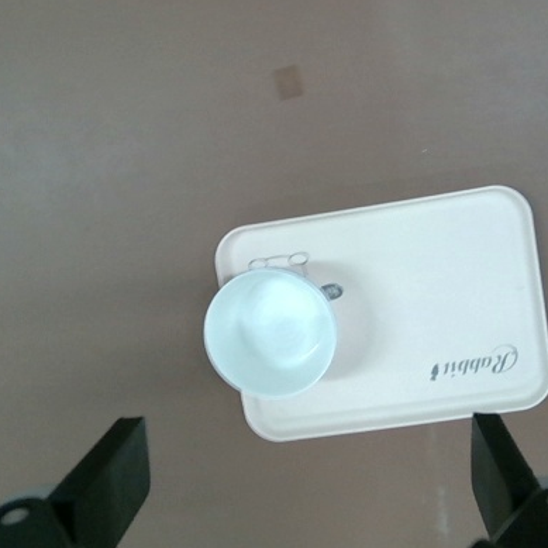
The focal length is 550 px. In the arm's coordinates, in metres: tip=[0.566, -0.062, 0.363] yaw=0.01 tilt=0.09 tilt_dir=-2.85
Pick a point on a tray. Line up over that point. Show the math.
Tray: at (441, 310)
Going straight down, the gripper lands at: (369, 239)
Gap right in the image: about 0.069 m
Gap up in the image: about -0.070 m
Image right, in the arm's axes = (cos(yaw), sin(yaw)) = (cos(0.01), sin(0.01)) = (1.000, 0.010)
Image up, in the arm's axes = (-sin(yaw), cos(yaw)) = (-0.010, 1.000)
Move = gap right * image right + gap up * image up = 0.069 * (1.000, 0.010) + (-0.070) * (-0.010, 1.000) = (0.070, -0.069) m
Target = tip + move = (0.566, -0.062) + (0.070, -0.069) = (0.636, -0.131) m
Distance to move = sqrt(0.070^2 + (-0.069)^2) = 0.098 m
Lined up already (within 0.02 m)? 0.098 >= 0.02, so no
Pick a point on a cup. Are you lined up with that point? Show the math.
Cup: at (268, 319)
Going straight down, the gripper lands at: (369, 239)
Gap right in the image: about -0.099 m
Gap up in the image: about -0.075 m
Image right, in the arm's axes = (cos(yaw), sin(yaw)) = (cos(0.01), sin(0.01)) = (1.000, 0.010)
Image up, in the arm's axes = (-sin(yaw), cos(yaw)) = (-0.010, 1.000)
Move = gap right * image right + gap up * image up = -0.099 * (1.000, 0.010) + (-0.075) * (-0.010, 1.000) = (-0.098, -0.076) m
Target = tip + move = (0.566, -0.062) + (-0.098, -0.076) = (0.468, -0.138) m
Distance to move = sqrt((-0.098)^2 + (-0.076)^2) = 0.124 m
Lined up (within 0.02 m)? 0.124 >= 0.02, so no
